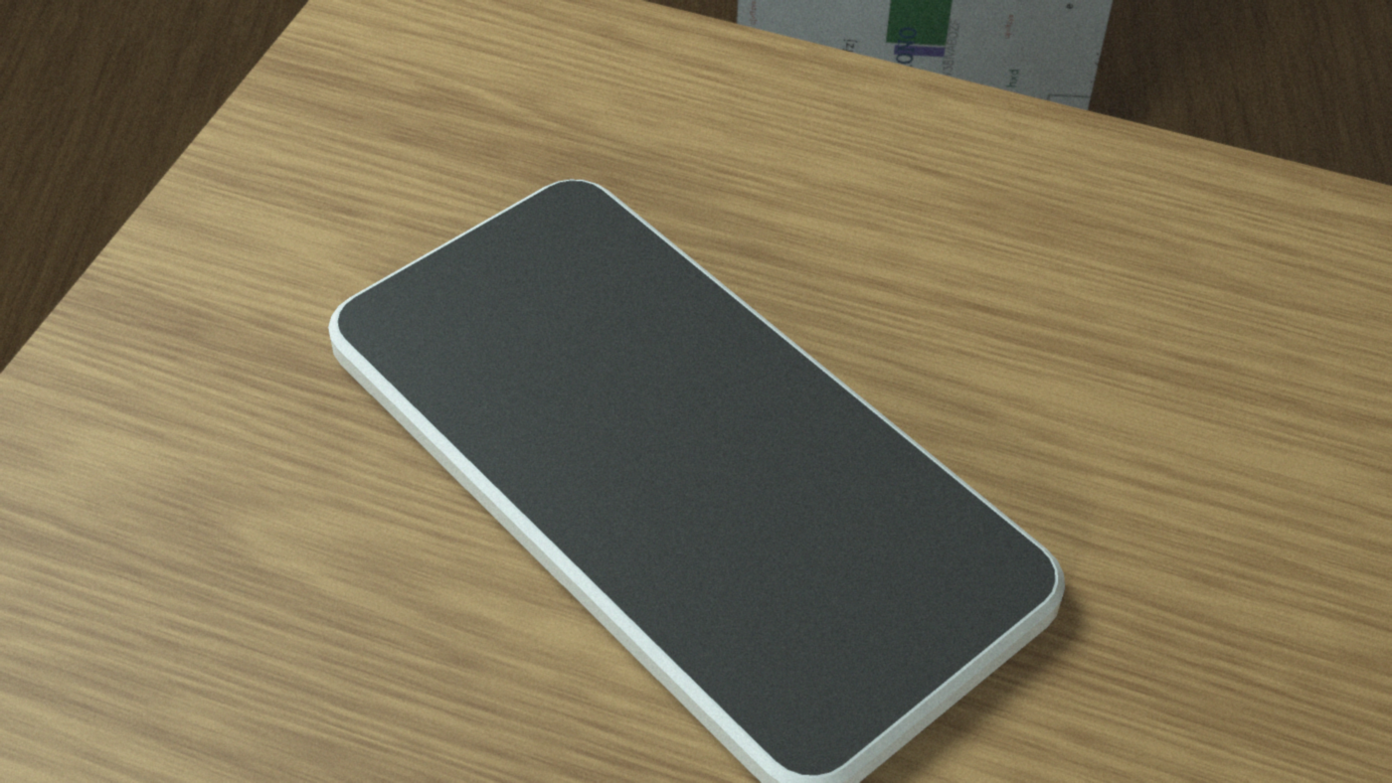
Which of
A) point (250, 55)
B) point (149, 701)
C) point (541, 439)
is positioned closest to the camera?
point (149, 701)

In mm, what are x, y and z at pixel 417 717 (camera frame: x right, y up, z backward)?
(-50, -59, -337)

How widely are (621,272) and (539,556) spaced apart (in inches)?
2.85

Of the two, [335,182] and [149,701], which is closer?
[149,701]

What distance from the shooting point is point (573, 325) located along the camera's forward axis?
389 millimetres

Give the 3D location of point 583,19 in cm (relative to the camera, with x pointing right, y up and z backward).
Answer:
(-2.8, 9.3, -46.8)

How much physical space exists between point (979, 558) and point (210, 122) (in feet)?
0.70

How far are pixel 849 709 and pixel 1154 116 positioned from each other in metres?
2.50

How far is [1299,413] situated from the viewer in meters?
0.39

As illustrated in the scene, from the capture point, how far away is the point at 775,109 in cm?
44.7

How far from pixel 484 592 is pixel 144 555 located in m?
0.07

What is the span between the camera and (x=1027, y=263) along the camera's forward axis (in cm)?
41.4

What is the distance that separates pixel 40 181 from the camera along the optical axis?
101.55 inches

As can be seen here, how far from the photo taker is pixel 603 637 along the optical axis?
0.35m

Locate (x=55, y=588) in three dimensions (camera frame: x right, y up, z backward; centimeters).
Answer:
(-12.1, -3.7, -35.4)

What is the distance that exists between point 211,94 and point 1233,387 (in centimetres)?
248.8

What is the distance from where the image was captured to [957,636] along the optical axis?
1.116 ft

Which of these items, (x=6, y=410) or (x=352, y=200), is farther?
(x=352, y=200)

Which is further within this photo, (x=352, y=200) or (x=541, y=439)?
(x=352, y=200)

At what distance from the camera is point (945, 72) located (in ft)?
8.20

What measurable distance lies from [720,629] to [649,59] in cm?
17.2

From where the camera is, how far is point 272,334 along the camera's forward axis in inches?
15.62

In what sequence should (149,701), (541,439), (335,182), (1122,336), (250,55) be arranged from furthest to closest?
(250,55), (335,182), (1122,336), (541,439), (149,701)
